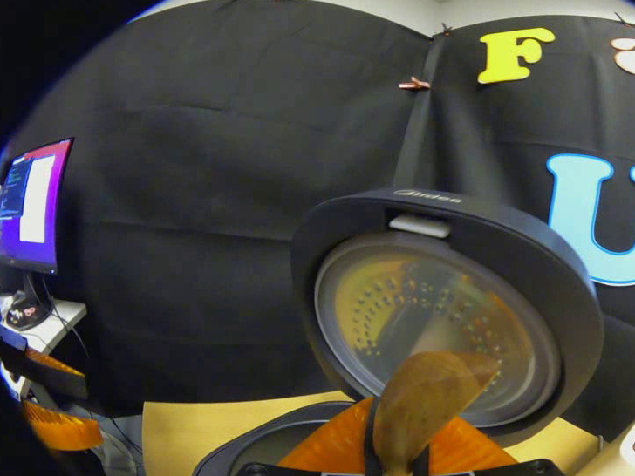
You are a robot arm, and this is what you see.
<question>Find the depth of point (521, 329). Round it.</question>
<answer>11 cm</answer>
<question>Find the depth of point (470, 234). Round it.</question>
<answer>10 cm</answer>
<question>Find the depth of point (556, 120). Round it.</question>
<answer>48 cm</answer>
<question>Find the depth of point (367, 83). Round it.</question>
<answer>103 cm</answer>
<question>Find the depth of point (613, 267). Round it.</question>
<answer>36 cm</answer>
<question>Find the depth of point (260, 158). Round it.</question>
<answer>93 cm</answer>
